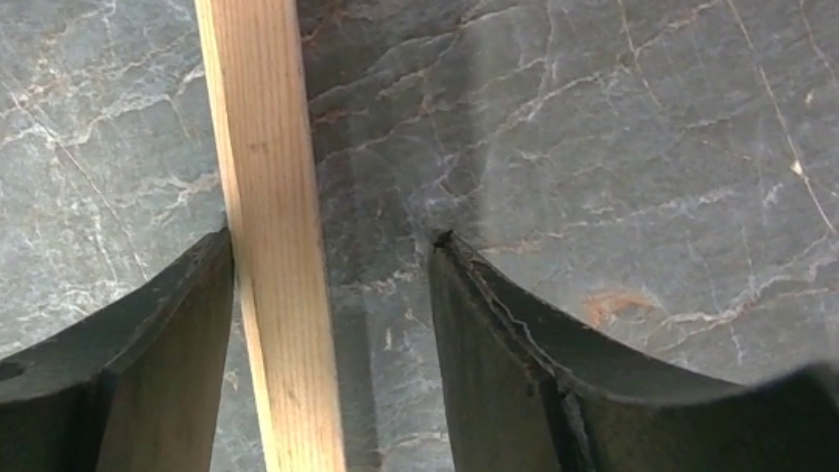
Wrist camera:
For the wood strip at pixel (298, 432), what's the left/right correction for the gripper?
left 0.7 cm

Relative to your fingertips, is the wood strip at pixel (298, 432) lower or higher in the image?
lower

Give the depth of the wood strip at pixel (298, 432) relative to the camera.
15.2 cm

